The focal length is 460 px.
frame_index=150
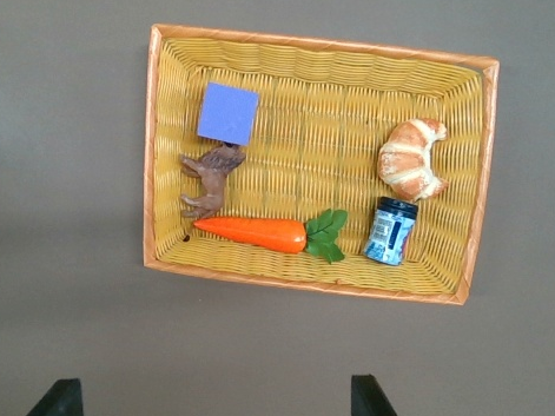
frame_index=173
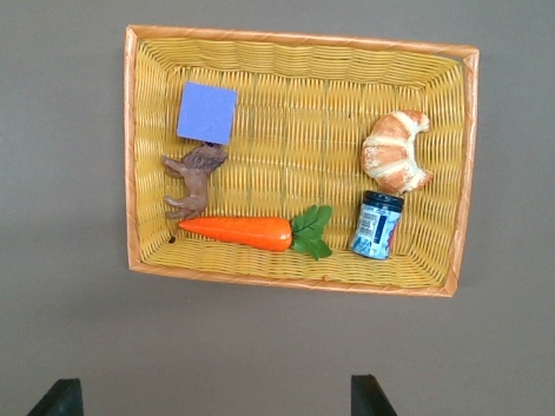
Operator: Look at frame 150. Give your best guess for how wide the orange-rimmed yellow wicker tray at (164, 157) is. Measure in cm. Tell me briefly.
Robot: Around 39.5 centimetres across.
